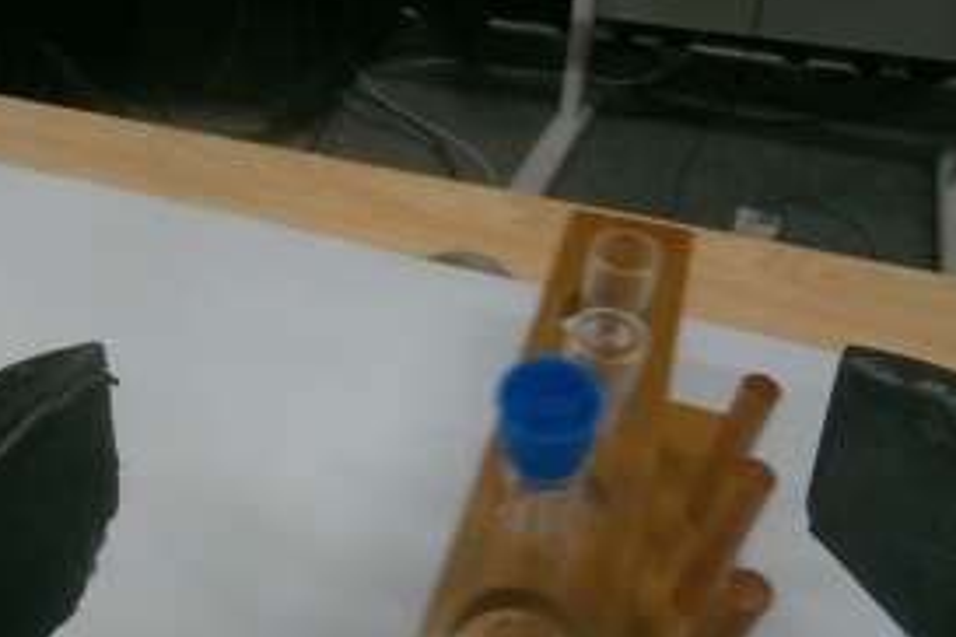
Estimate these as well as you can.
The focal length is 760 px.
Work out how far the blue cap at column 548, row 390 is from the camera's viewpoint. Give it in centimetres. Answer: 12.0 centimetres.
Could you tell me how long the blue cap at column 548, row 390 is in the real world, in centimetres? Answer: 2.0 centimetres.
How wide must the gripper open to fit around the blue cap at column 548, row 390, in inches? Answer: 0.6 inches.
